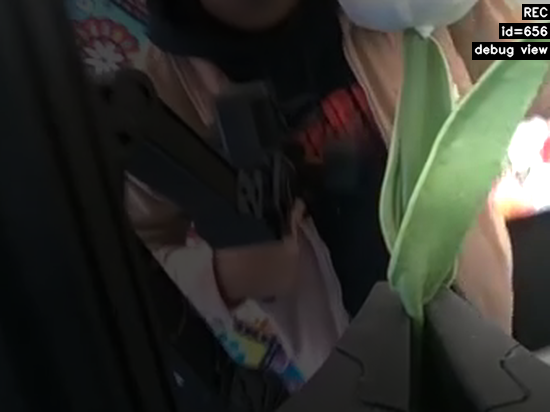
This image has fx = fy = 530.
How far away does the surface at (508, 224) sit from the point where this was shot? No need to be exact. 179 cm.
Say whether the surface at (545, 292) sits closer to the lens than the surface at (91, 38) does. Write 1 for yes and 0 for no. 0
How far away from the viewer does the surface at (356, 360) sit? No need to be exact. 7 cm.
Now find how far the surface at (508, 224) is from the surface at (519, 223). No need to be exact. 5 cm.
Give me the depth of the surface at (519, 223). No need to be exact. 180 cm.
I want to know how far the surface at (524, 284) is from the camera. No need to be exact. 186 cm.
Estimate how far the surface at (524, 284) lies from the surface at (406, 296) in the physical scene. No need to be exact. 201 cm.
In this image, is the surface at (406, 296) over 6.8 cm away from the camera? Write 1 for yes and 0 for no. 1
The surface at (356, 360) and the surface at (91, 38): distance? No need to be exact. 157 cm.
